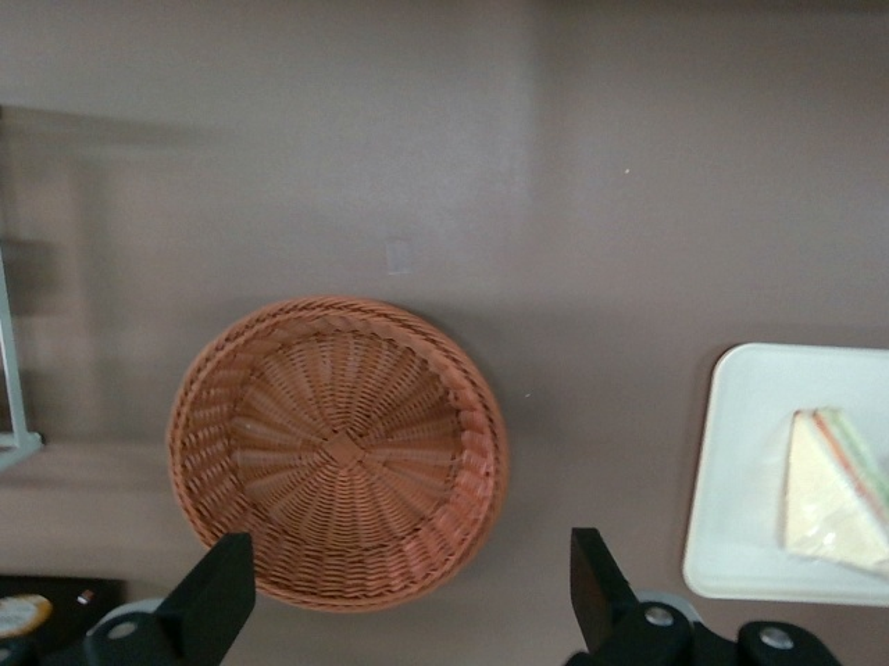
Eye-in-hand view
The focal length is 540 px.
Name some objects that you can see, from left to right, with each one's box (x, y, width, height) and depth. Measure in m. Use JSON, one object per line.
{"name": "brown wicker basket", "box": [168, 297, 339, 315], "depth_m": 0.514}
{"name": "white tray", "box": [683, 344, 206, 262], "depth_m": 0.547}

